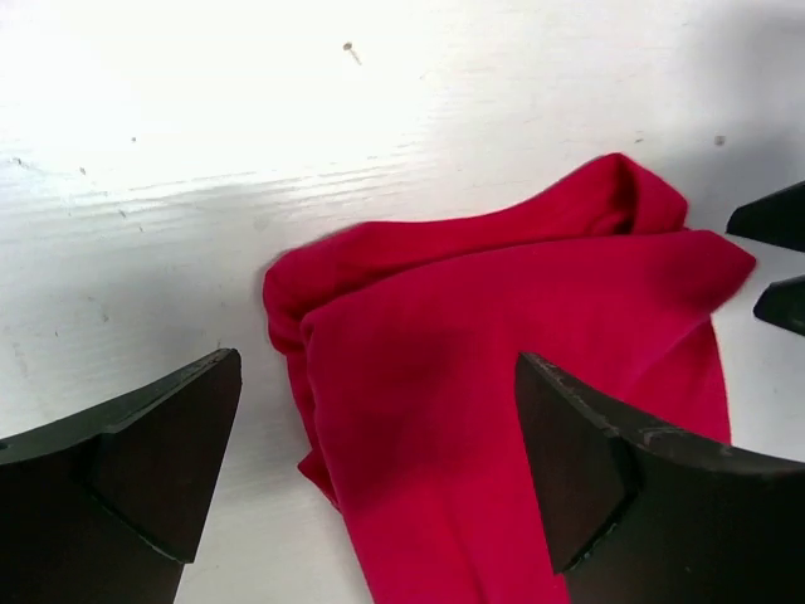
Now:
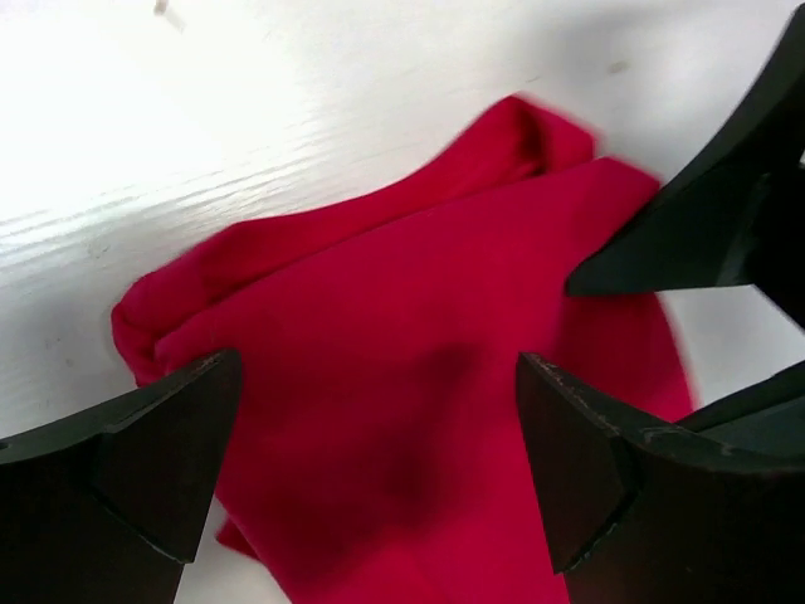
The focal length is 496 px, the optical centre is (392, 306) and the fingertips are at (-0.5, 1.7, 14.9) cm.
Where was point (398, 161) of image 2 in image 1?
[506, 193]
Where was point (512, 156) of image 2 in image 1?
[606, 205]
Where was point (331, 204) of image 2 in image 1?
[444, 219]
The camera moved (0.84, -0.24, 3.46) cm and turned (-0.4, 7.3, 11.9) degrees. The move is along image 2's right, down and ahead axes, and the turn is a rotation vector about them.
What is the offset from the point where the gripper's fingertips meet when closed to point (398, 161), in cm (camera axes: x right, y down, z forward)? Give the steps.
Match in image 1: (506, 193)
Lens distortion: small
Without the rotation = (506, 193) rotated by (0.4, -7.3, -11.9) degrees = (416, 177)
Parallax in x = 416 - 398 = 18 px
Pixels from centre = 416 - 392 = 24 px
Depth = (focal length * move right - pixels from centre * move ahead) / parallax = (496 * 0.84 - 24 * 3.46) / 18 = (416.64 - 83.04) / 18 = 333.6 / 18 = 18.5 cm
Right of the camera = (x - centre x) * depth / focal length = (398 - 392) * 18.5 / 496 = 0.2 cm
Down from the camera = (y - centre y) * depth / focal length = (161 - 306) * 18.5 / 496 = -5.4 cm
Offset = (right, down, depth) - fingertips = (0.2, -5.4, 18.5) - (-0.5, 1.7, 14.9) = (0.7, -7.1, 3.6) cm
If I closed now, would that point be between the fingertips? no
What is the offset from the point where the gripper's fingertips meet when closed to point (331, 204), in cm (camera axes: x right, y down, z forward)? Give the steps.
Match in image 1: (444, 219)
Lens distortion: small
Without the rotation = (444, 219) rotated by (0.4, -7.3, -11.9) degrees = (362, 213)
Parallax in x = 362 - 331 = 31 px
Pixels from centre = 362 - 392 = -30 px
Depth = (focal length * move right - pixels from centre * move ahead) / parallax = (496 * 0.84 - (-30) * 3.46) / 31 = (416.64 - (-103.8)) / 31 = 520.44 / 31 = 16.8 cm
Right of the camera = (x - centre x) * depth / focal length = (331 - 392) * 16.8 / 496 = -2.1 cm
Down from the camera = (y - centre y) * depth / focal length = (204 - 306) * 16.8 / 496 = -3.5 cm
Offset = (right, down, depth) - fingertips = (-2.1, -3.5, 16.8) - (-0.5, 1.7, 14.9) = (-1.6, -5.2, 1.9) cm
If I closed now, would that point be between the fingertips? no
